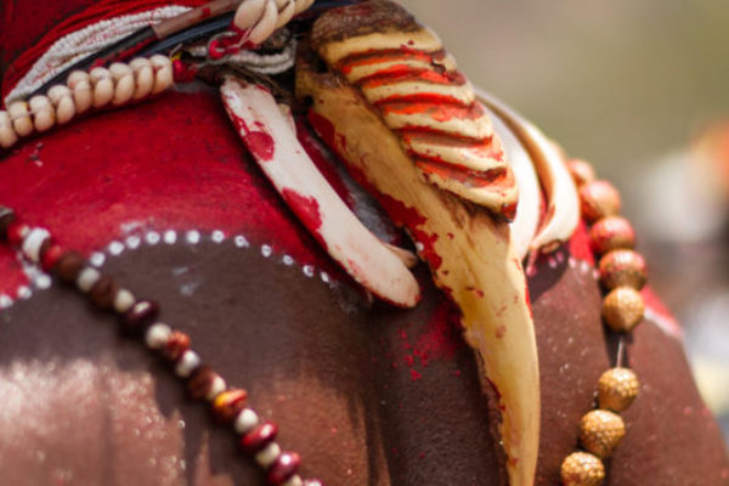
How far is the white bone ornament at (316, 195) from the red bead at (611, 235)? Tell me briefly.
It's about 14.2cm.
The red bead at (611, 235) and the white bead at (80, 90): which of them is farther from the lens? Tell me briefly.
That would be the red bead.
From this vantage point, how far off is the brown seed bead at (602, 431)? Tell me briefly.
Roughly 52.3cm.
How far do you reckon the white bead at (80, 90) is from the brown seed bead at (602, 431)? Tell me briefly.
About 21.5cm apart.
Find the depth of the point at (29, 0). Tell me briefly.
Maybe 51.0cm.
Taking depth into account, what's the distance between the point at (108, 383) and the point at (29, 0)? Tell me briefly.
About 14.6cm.
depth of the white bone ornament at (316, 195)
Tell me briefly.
Roughly 48.8cm.
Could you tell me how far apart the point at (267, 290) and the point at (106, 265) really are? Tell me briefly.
About 5.3cm, straight-line.
